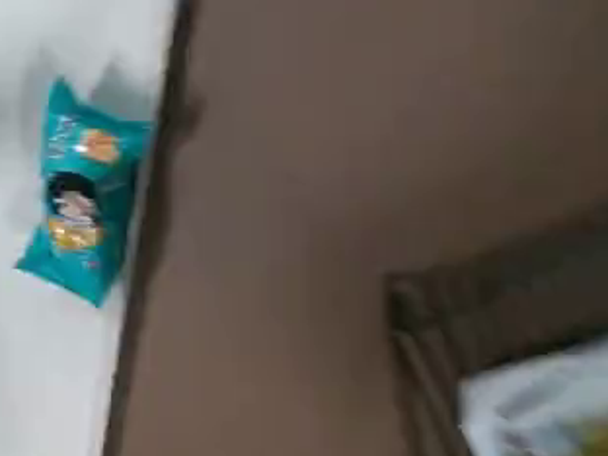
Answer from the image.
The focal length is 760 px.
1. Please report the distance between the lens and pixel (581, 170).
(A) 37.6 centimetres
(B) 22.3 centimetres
A
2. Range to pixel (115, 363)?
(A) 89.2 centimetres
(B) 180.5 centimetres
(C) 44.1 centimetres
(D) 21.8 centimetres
C
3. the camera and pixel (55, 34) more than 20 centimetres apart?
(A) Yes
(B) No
A
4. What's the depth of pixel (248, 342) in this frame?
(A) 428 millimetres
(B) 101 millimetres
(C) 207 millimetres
A
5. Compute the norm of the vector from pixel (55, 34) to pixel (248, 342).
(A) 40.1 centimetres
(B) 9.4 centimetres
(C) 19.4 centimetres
C
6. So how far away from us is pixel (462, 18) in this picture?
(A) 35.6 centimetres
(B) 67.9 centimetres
A
